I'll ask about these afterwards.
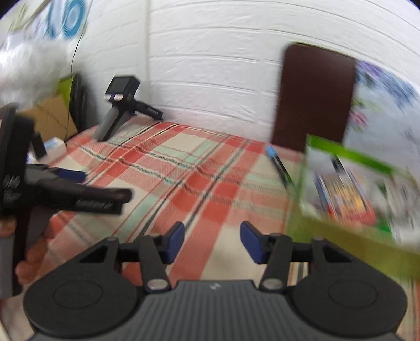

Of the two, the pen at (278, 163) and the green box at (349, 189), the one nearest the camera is the green box.
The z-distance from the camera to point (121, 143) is 15.8 inches.
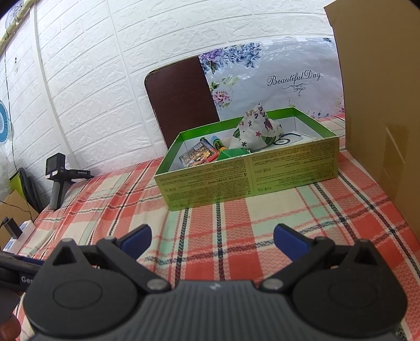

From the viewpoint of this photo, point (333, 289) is 1.9 inches away.
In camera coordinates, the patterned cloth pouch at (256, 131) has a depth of 11.9 inches.
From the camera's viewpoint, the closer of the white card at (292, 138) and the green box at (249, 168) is the green box.
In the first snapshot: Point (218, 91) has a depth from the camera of 17.8 inches.
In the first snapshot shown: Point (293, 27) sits 11.6 inches from the camera.
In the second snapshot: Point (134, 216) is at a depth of 12.8 inches.
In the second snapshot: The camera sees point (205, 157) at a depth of 11.8 inches.
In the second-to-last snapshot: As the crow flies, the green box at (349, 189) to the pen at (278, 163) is 6.2 inches.
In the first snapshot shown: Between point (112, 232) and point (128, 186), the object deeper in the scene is point (128, 186).
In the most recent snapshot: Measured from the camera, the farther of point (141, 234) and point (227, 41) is point (227, 41).
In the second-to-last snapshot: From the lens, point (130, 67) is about 19.6 inches away.
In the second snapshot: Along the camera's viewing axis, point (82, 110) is 19.8 inches out.
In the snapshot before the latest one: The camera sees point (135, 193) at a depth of 10.9 inches.
